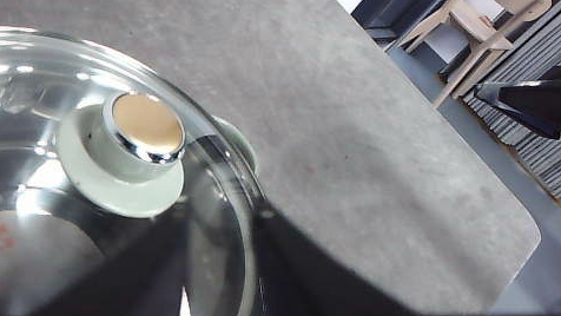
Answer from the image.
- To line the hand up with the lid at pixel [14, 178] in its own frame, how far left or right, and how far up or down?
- 123 millimeters left, 80 millimeters down
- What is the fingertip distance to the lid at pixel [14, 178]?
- 224 millimeters
